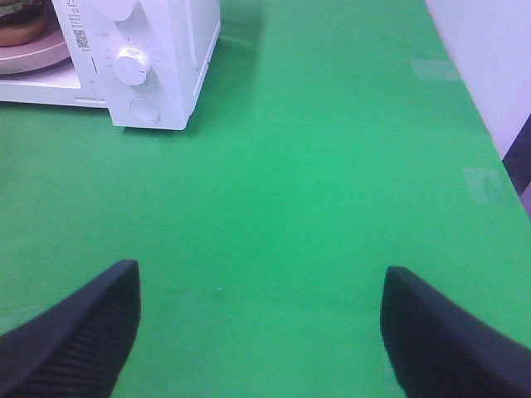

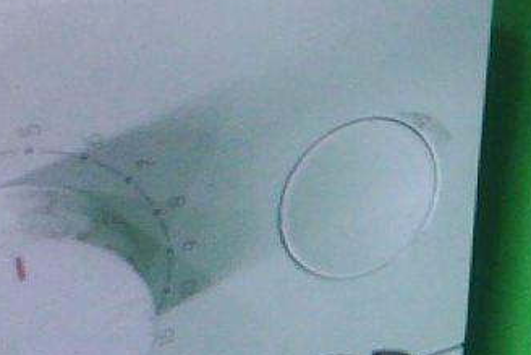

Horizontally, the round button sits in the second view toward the right.
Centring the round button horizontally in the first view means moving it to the right.
